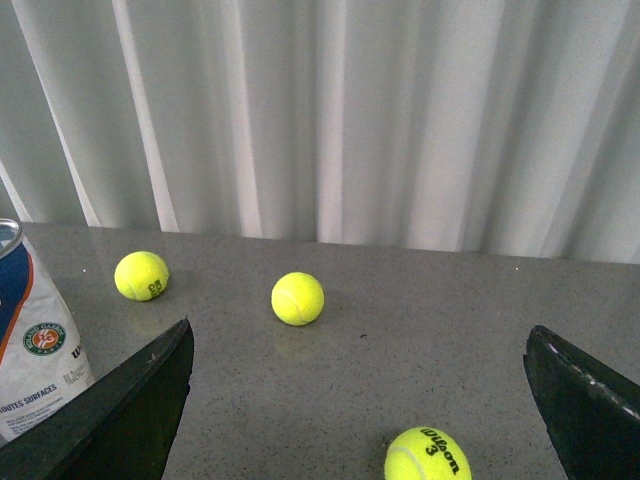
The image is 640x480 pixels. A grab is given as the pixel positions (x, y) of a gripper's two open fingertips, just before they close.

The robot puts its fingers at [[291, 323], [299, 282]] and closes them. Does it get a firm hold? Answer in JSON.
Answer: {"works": true}

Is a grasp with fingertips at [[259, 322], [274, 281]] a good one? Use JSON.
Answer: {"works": false, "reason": "slips"}

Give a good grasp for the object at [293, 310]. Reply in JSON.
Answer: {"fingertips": [[264, 296], [330, 307]]}

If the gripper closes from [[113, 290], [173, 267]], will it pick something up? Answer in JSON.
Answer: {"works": true}

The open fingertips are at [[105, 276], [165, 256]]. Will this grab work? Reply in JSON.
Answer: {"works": false, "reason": "slips"}

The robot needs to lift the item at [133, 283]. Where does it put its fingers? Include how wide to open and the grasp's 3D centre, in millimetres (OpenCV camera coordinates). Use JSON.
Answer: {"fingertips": [[110, 290], [173, 266]], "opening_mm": 89, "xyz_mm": [-247, 46, 556]}

